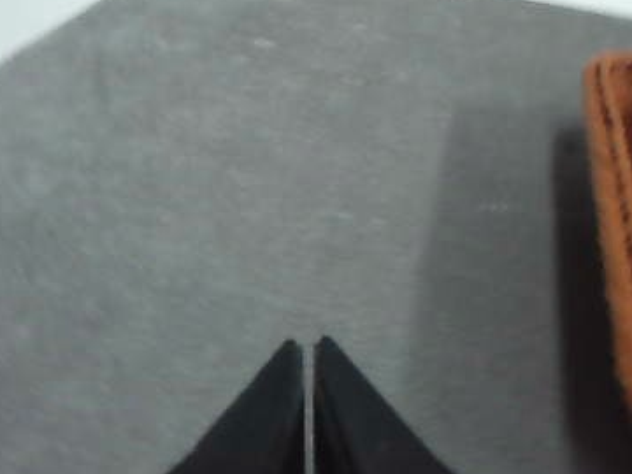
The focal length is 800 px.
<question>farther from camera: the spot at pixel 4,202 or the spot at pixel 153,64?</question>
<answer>the spot at pixel 153,64</answer>
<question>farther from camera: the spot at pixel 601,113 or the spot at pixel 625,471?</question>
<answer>the spot at pixel 601,113</answer>
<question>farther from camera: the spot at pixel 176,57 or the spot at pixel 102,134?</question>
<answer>the spot at pixel 176,57</answer>
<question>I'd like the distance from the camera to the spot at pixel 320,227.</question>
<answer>roughly 37 centimeters</answer>
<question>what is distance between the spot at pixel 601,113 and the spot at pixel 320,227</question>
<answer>roughly 14 centimeters</answer>
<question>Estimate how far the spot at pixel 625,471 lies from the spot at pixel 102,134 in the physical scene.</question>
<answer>roughly 28 centimeters</answer>
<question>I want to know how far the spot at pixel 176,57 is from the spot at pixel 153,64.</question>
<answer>roughly 2 centimeters</answer>
